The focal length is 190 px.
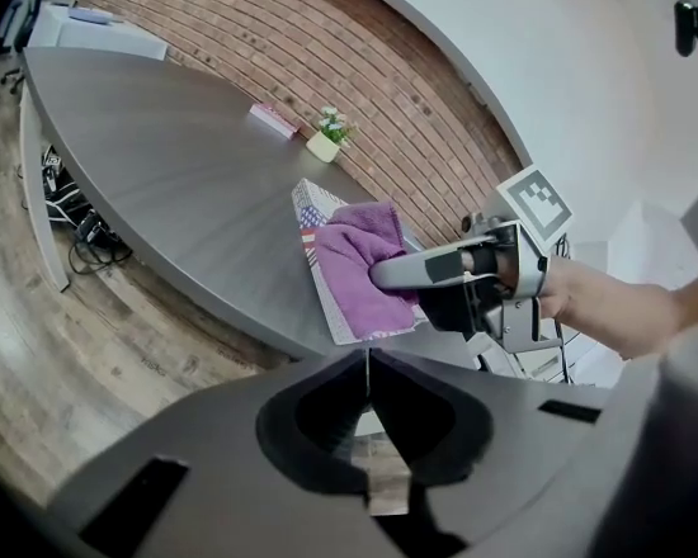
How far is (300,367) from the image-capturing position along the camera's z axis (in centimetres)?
8.5

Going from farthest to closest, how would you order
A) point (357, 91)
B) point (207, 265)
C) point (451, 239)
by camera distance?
point (451, 239), point (357, 91), point (207, 265)

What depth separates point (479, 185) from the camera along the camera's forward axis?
2.445 ft

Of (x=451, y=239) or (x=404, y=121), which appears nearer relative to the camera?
(x=404, y=121)

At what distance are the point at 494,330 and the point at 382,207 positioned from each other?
0.148m

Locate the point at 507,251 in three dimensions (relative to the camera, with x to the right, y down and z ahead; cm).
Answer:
(12.8, -1.9, 12.6)

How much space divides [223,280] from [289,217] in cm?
14.3

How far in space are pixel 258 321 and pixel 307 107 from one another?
0.865 meters

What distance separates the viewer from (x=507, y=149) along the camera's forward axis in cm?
61.0

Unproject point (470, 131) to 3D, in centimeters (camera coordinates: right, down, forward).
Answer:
(52.9, -64.4, 59.8)

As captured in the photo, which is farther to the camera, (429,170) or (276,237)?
(429,170)

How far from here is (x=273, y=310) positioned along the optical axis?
0.149m

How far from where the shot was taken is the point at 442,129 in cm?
61.6

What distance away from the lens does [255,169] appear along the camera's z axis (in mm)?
257

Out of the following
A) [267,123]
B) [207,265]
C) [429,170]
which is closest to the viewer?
[207,265]

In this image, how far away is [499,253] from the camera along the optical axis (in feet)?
0.426

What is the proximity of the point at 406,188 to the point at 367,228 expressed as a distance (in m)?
0.764

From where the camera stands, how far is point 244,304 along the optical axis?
133mm

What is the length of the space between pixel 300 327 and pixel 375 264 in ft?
0.270

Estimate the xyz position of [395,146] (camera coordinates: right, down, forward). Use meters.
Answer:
(0.191, -0.561, 0.682)

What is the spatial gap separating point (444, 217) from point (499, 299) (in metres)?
0.870

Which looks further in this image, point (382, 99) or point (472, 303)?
point (382, 99)

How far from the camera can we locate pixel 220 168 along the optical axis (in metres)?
0.197
